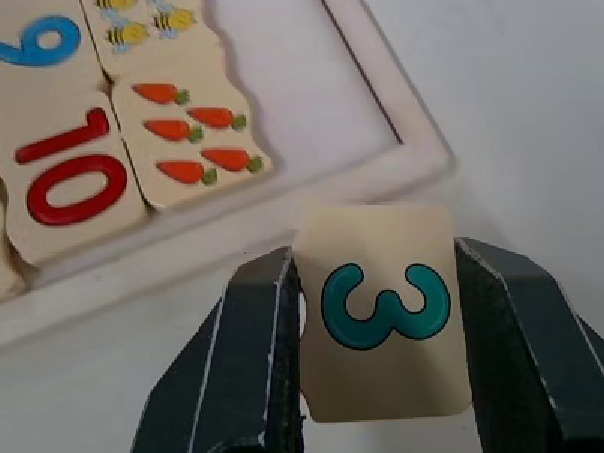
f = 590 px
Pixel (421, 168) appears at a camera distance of 12.9 centimetres.
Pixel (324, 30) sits 14.3 centimetres from the camera.
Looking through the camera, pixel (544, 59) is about 13.9 centimetres away.
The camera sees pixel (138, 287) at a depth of 12.1 centimetres.
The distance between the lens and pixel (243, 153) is 12.9 centimetres.
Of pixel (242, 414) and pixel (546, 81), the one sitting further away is pixel (546, 81).
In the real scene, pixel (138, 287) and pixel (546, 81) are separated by 10.5 centimetres, point to point.
